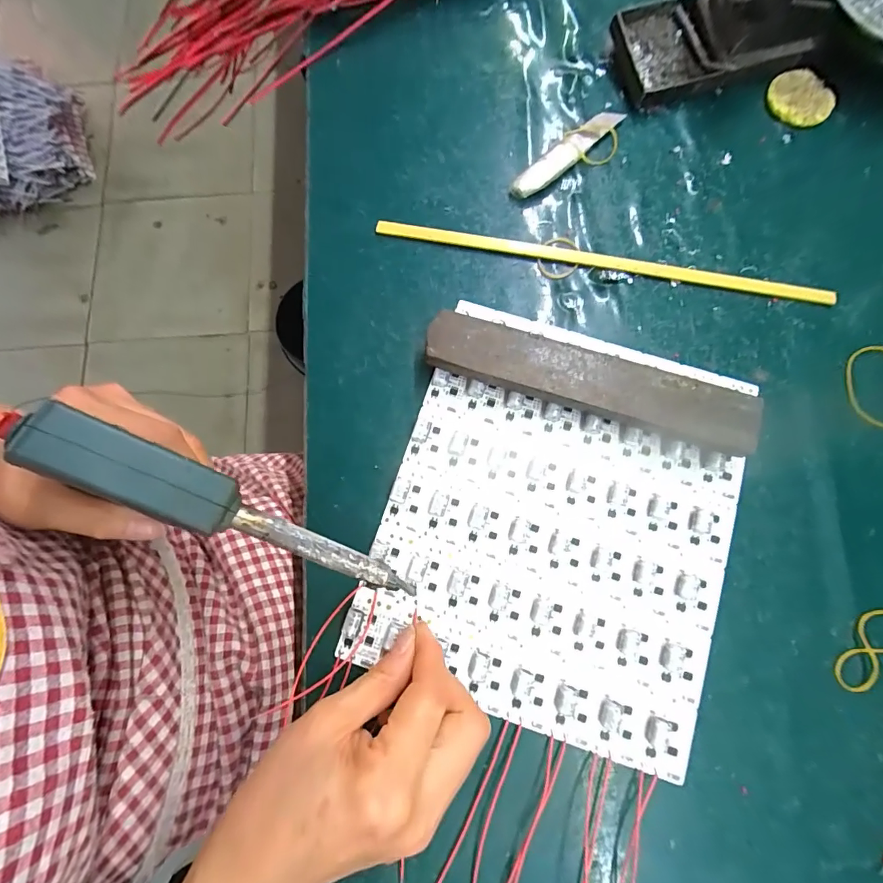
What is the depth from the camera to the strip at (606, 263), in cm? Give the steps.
Edge pixels: (376, 227), (838, 299)
Physical span across the line of sight ≈ 32.6 cm
Span in pixels = √((838 − 376)² + (299 − 227)²) = 468 px
Focal length ≈ 440 px
Distance = focal length × physical span / span in pixels = 440 × 32.6 / 468 = 30.6 cm
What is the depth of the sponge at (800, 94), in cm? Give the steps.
Edge pixels: (765, 98), (836, 98)
Physical span across the line of sight ≈ 5.4 cm
Span in pixels = 836 − 765 = 71 px
Distance = focal length × physical span / span in pixels = 440 × 5.4 / 71 = 33.5 cm
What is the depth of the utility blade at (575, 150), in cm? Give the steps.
Edge pixels: (516, 198), (613, 112)
Physical span across the line of sight ≈ 9.5 cm
Span in pixels = √((613 − 516)² + (198 − 112)²) = 130 px
Distance = focal length × physical span / span in pixels = 440 × 9.5 / 130 = 32.2 cm
